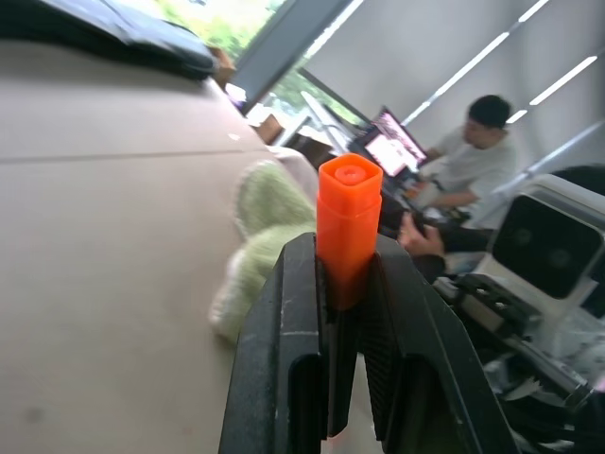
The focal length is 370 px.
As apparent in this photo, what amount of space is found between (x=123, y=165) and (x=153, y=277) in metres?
0.117

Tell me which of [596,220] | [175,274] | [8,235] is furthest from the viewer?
[175,274]

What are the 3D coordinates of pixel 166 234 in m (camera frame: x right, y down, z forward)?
(-0.112, 0.004, 0.306)

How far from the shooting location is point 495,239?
7.45 inches

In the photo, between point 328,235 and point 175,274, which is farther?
point 175,274

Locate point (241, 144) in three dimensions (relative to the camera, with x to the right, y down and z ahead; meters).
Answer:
(-0.092, -0.127, 0.561)

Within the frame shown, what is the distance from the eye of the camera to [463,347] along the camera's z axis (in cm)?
6.2

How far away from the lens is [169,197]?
0.342 metres

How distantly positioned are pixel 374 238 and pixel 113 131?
0.342 meters

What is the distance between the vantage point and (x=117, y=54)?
446mm

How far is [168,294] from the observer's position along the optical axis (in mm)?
266

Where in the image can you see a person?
[473, 161]

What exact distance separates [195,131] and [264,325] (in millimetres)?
445

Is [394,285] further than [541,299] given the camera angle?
No

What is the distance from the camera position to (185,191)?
368 mm

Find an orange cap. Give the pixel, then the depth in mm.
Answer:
[348, 222], 72 mm

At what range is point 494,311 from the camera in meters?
0.159

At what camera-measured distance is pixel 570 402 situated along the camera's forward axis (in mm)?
146
